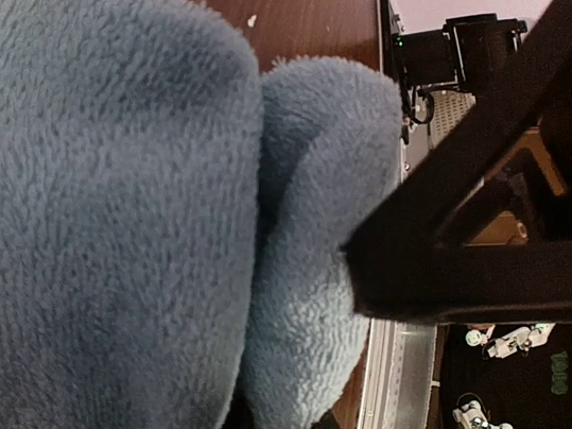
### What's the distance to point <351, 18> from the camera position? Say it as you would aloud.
Twenty-six centimetres.

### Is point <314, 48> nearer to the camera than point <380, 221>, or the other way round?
Point <380, 221>.

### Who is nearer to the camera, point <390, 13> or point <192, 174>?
Point <192, 174>.

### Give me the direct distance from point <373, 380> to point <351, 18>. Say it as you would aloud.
Twenty-eight centimetres.

